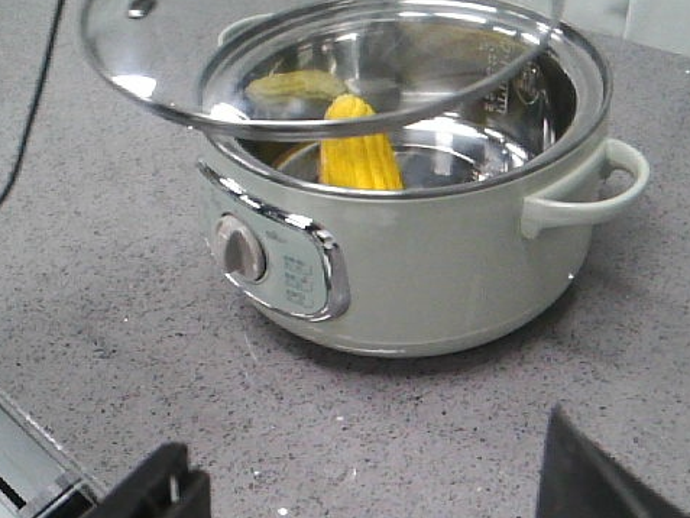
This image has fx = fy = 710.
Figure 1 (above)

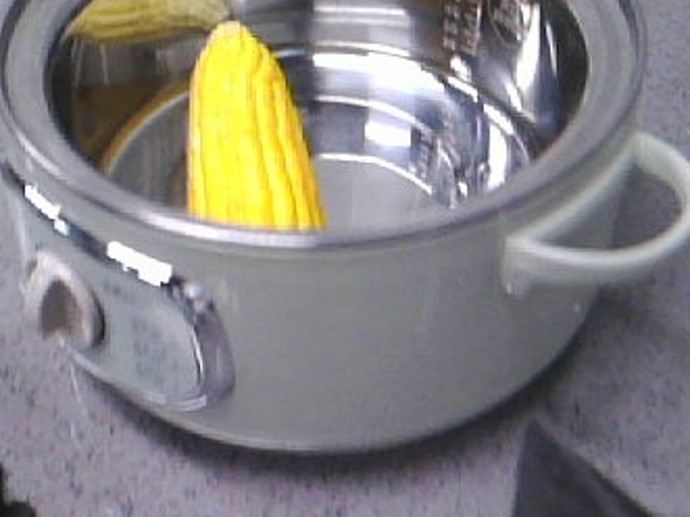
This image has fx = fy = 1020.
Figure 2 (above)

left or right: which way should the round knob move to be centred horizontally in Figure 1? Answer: Right.
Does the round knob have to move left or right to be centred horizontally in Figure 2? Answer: Right.
